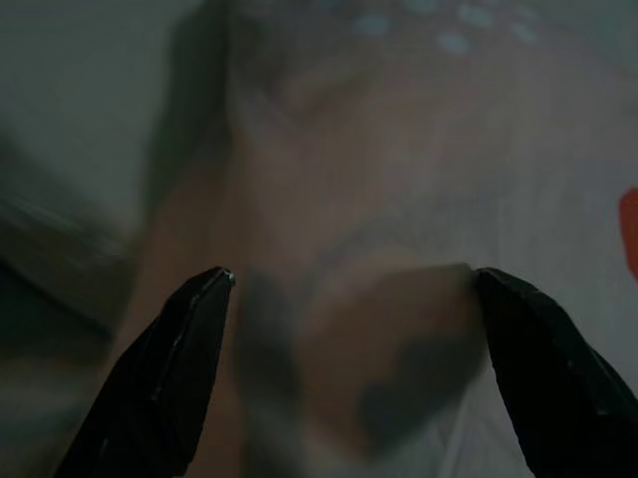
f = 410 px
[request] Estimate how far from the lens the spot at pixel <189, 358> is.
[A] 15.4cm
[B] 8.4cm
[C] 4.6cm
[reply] B
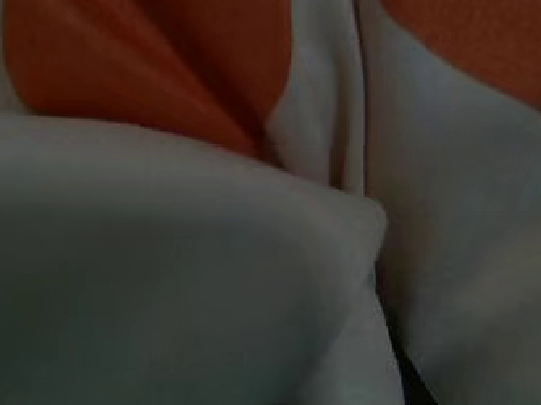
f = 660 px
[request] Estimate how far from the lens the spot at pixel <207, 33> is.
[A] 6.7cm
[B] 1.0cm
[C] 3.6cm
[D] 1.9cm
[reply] A
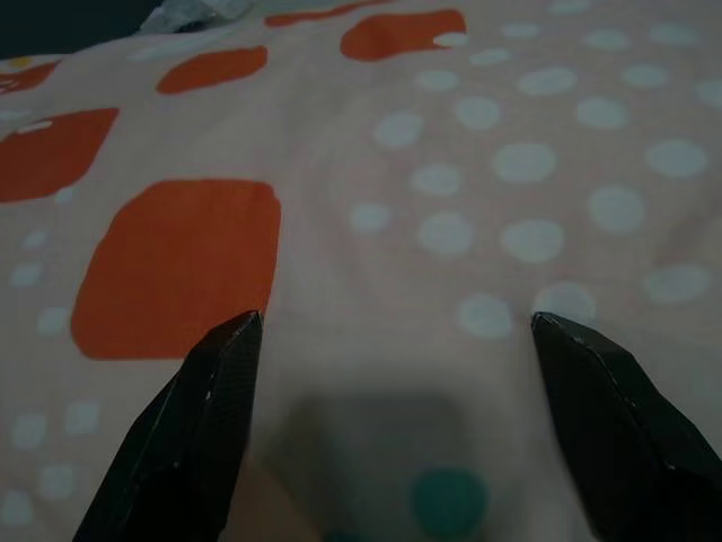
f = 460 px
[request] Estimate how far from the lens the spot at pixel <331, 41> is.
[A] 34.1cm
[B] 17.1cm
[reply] B
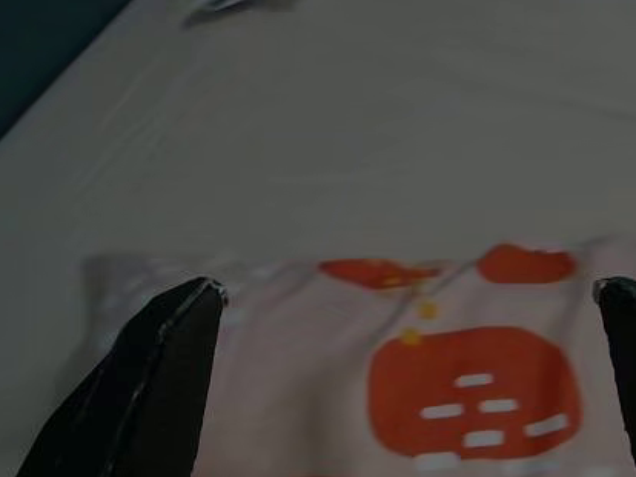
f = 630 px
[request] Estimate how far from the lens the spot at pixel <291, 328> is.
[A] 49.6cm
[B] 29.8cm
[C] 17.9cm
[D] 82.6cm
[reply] B
